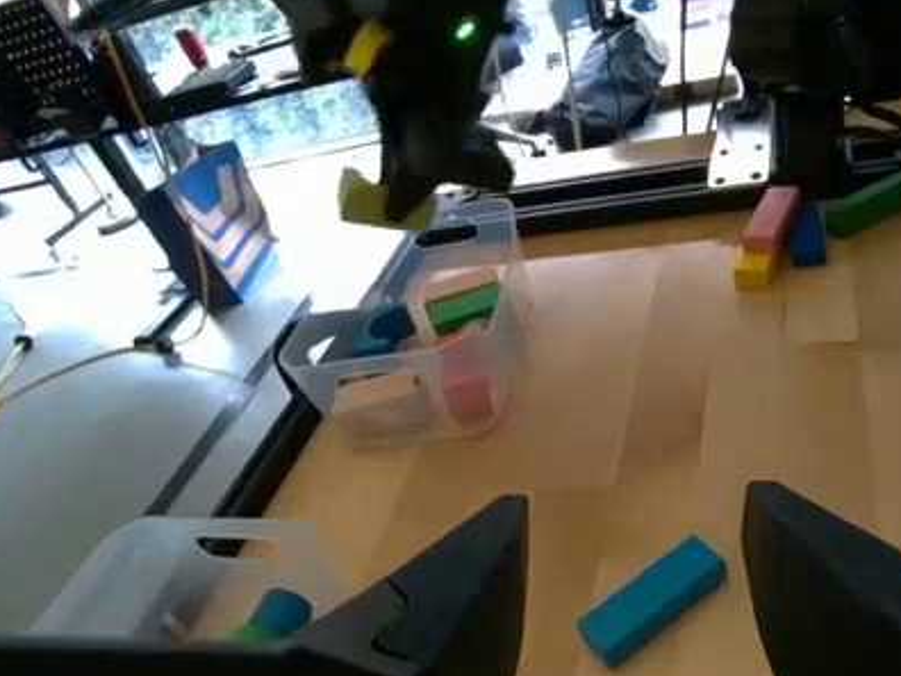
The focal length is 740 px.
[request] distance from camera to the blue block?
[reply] 35.2 cm or so.
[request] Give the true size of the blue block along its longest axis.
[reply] 7.8 cm or so.
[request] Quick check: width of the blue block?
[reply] 2.7 cm, roughly.
